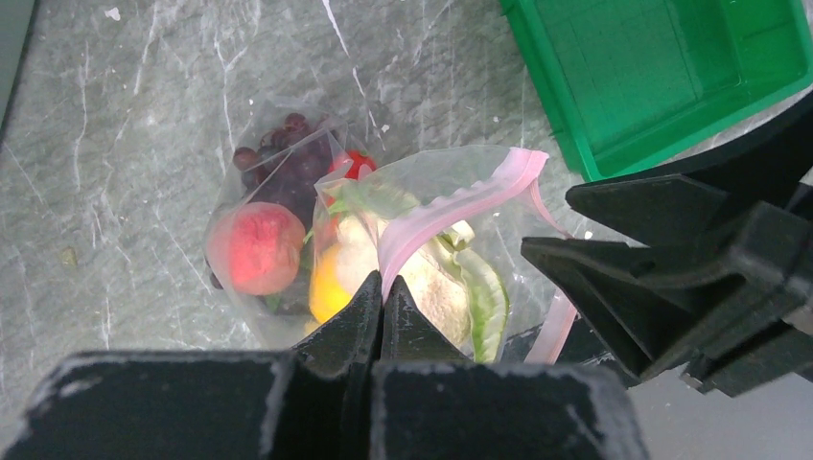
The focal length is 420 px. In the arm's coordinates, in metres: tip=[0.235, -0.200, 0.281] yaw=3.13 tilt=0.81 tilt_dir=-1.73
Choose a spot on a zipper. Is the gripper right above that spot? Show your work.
Zipper: at (460, 203)
Spot straight below the gripper: (371, 249)
Gap right in the picture ~ 0.025 m
Gap up in the picture ~ 0.027 m
Picture right, in the arm's axes = (cos(yaw), sin(yaw)) = (cos(3.13), sin(3.13)) = (-1.000, 0.012)
Picture up, in the arm's axes = (-sin(yaw), cos(yaw)) = (-0.012, -1.000)
Move = gap right * picture right + gap up * picture up = 0.025 * (-1.000, 0.012) + 0.027 * (-0.012, -1.000) = (-0.025, -0.027) m
New position = tip + move = (0.235, -0.200) + (-0.025, -0.027) = (0.210, -0.227) m
Distance to move = sqrt((-0.025)**2 + (-0.027)**2) = 0.037 m
Lined up (within 0.02 m)? 0.037 >= 0.02, so no
